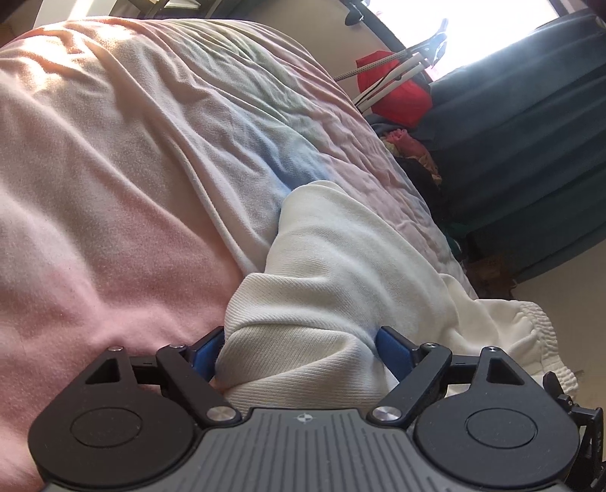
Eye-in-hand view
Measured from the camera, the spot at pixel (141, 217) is 13.1 cm away.
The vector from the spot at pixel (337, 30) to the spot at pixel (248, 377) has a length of 174.6 cm.
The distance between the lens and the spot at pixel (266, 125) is 28.4 cm.
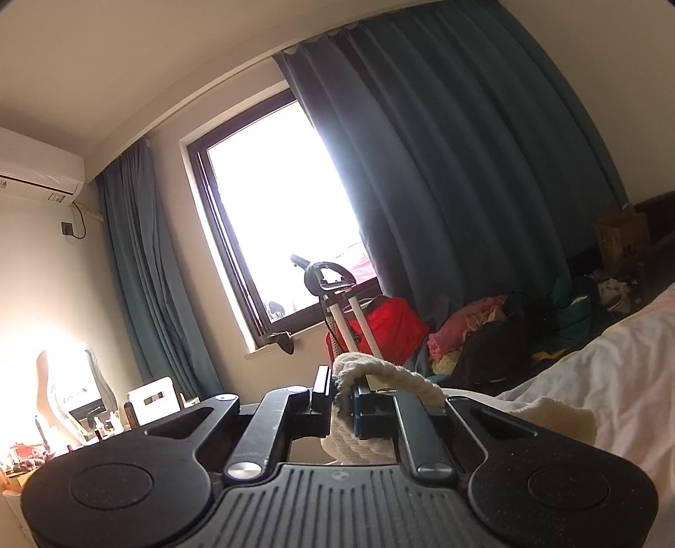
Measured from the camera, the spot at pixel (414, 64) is 146.9 cm away.
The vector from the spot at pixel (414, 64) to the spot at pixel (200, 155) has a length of 140.3 cm.
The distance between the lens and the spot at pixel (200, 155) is 189.3 cm.
